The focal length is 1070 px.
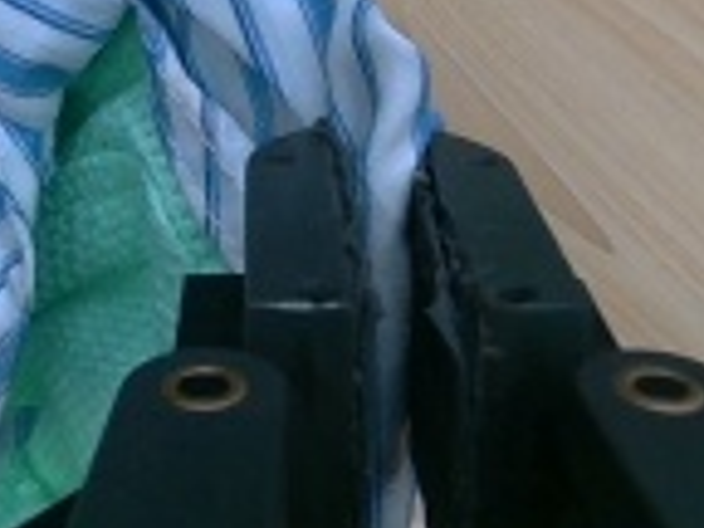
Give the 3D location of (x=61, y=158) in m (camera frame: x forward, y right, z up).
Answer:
(0.111, -0.031, 0.011)

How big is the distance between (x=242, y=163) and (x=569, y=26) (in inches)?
9.40

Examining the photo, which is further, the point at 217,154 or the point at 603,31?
the point at 603,31

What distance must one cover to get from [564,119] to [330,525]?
0.786 feet

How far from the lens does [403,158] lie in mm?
90

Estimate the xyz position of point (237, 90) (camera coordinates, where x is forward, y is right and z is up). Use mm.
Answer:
(94, -10, 16)

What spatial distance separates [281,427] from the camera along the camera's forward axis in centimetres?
6.6

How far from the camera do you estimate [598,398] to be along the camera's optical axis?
0.07 meters

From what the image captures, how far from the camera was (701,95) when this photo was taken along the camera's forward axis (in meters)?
0.32

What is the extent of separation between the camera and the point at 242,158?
9.7cm

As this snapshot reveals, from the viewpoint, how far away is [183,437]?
2.53 inches

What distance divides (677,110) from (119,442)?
10.91 inches

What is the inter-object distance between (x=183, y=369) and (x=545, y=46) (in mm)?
259

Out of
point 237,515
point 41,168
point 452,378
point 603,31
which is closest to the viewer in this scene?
point 237,515

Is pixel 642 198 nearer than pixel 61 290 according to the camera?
No

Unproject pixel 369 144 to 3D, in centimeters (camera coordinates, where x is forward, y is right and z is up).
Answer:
(9.1, 0.1, 1.0)

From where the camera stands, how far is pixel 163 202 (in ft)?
0.35

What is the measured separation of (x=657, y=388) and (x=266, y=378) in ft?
0.08

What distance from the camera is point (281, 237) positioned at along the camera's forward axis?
0.264 feet

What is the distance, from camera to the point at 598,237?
0.29 meters

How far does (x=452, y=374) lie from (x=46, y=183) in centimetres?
5.1

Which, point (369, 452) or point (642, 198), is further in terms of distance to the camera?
point (642, 198)

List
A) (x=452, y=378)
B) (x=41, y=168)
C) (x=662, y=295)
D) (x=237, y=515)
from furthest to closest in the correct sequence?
(x=662, y=295)
(x=41, y=168)
(x=452, y=378)
(x=237, y=515)
